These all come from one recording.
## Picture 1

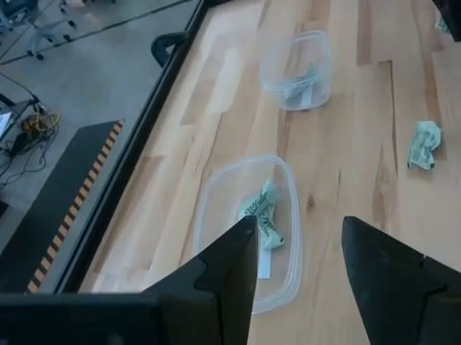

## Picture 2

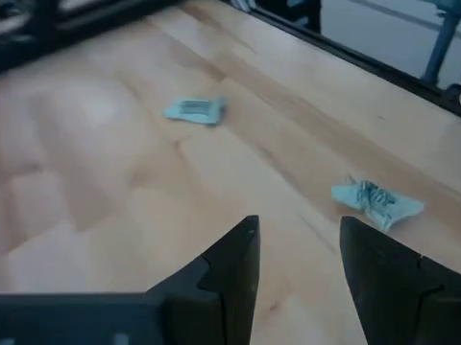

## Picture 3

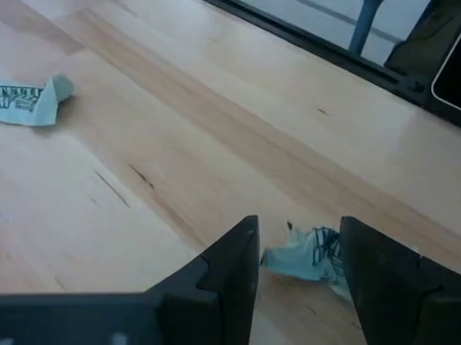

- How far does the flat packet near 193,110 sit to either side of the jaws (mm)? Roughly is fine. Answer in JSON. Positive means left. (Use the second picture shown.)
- {"left_mm": 81}
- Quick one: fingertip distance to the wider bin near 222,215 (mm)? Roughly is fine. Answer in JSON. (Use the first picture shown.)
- {"answer_mm": 249}
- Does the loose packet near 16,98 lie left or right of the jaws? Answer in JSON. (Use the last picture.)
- {"answer": "left"}
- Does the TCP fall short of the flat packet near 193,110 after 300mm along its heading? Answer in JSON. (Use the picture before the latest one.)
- {"answer": false}
